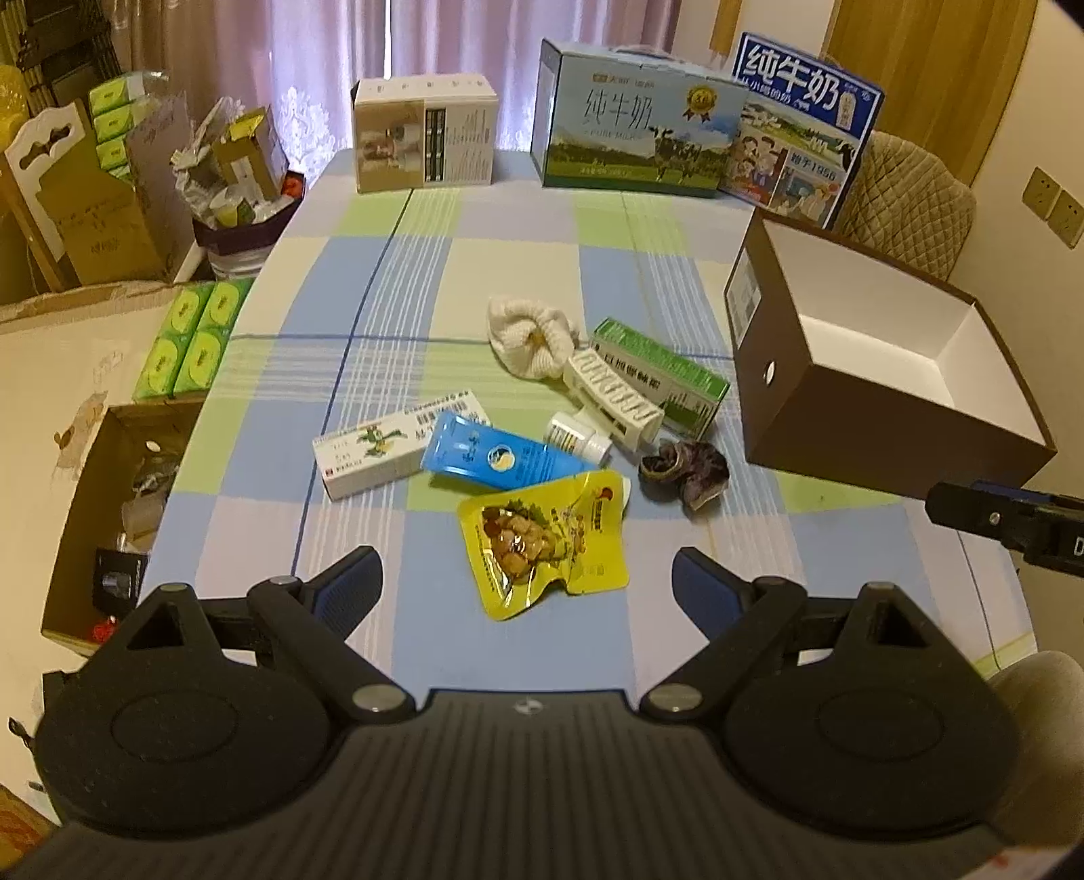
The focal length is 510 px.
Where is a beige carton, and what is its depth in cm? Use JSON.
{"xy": [426, 131], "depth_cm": 54.2}
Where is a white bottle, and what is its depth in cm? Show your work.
Position in the image: (580, 436)
Edge pixels: (547, 424), (608, 454)
Apparent size = √((608 − 547)² + (454 − 424)²) = 68 px
True size ≈ 4.9 cm
Distance from the camera = focal length × true size / apparent size = 510 × 4.9 / 68 = 36.8 cm
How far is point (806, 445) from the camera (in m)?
0.360
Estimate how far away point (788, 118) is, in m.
0.572
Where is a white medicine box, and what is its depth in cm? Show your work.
Position in the image: (384, 451)
Edge pixels: (392, 413), (413, 474)
Apparent size = √((413 − 392)² + (474 − 413)²) = 65 px
True size ≈ 4.6 cm
Distance from the camera = focal length × true size / apparent size = 510 × 4.6 / 65 = 36.1 cm
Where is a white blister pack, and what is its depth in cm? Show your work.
Position in the image: (613, 398)
Edge pixels: (565, 366), (650, 442)
Apparent size = √((650 − 565)² + (442 − 366)²) = 114 px
True size ≈ 8.7 cm
Distance from the camera = focal length × true size / apparent size = 510 × 8.7 / 114 = 38.9 cm
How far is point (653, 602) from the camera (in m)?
0.314
